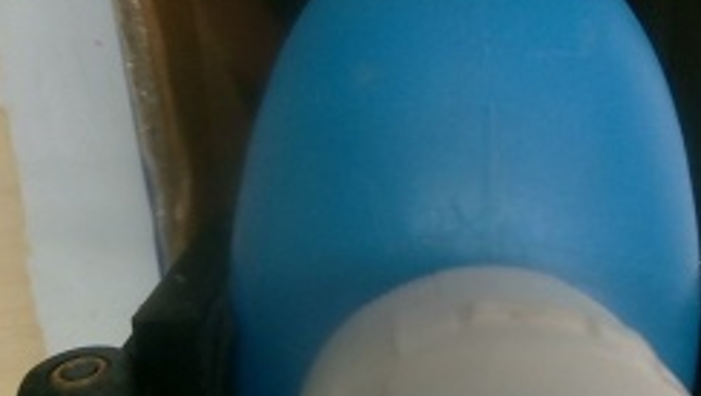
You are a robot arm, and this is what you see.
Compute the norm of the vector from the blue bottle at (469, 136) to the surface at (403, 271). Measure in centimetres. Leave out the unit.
1.8
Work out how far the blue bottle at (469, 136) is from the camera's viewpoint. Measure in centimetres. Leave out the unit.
7.4
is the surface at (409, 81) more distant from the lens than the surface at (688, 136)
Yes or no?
No.
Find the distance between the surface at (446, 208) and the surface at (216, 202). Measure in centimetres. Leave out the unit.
4.0
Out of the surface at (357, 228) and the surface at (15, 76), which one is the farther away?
surface at (15, 76)
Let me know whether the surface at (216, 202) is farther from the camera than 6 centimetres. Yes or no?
Yes.
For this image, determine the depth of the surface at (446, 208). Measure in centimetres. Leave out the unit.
7.1
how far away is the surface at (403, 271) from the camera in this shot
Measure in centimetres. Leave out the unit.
7.0
